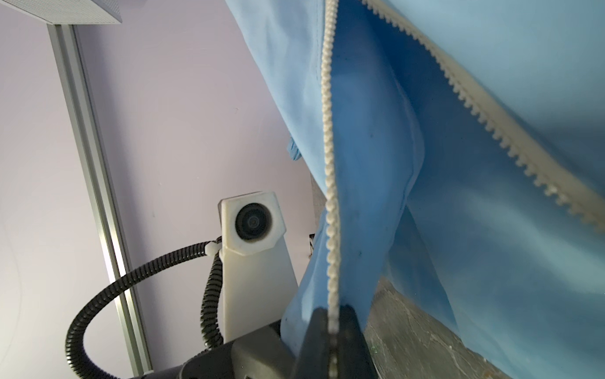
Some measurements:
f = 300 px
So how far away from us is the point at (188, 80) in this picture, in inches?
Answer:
22.7 inches.
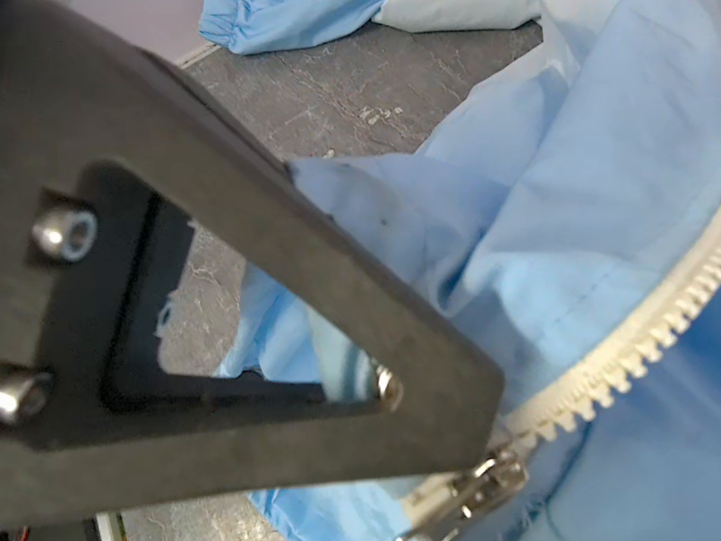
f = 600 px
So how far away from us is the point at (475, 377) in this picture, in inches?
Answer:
3.4 inches.
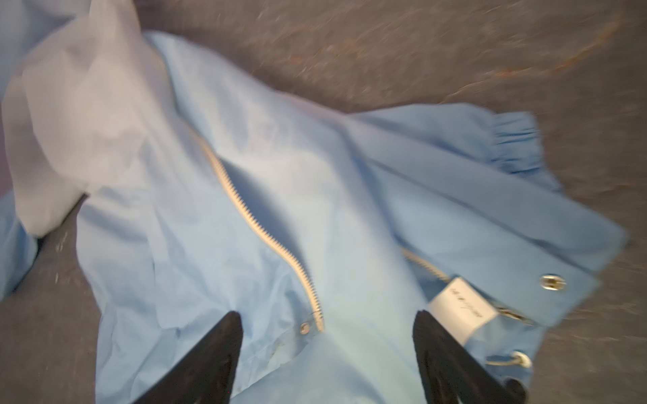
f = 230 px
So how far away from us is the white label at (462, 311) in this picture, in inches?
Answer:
7.6 inches.
